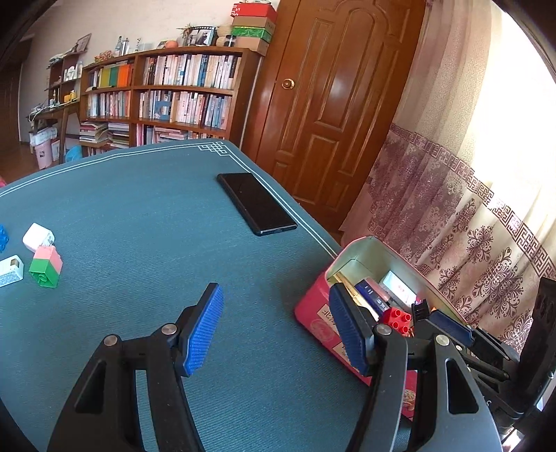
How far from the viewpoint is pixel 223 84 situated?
0.983 m

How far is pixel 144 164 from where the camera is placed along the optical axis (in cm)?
36.7

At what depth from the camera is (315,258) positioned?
304 mm

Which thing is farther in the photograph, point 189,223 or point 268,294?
point 189,223

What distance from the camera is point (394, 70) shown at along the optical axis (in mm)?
838

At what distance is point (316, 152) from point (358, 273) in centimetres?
112.5

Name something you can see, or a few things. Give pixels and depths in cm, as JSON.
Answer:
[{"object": "table", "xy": [138, 208], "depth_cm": 27.4}]

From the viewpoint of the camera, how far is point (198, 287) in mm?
217

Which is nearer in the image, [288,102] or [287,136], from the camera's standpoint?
[288,102]

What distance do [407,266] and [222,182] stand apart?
34.3 cm

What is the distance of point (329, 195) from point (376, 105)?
698 mm

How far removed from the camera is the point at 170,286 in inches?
8.12

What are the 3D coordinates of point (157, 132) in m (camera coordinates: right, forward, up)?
(-0.799, 1.189, 0.685)

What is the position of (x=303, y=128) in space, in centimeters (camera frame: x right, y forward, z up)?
(17.6, 119.5, 64.0)

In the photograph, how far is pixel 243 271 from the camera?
0.815 ft

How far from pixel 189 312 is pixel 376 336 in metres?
0.081

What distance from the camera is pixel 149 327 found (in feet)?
0.546

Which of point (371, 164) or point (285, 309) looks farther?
point (371, 164)
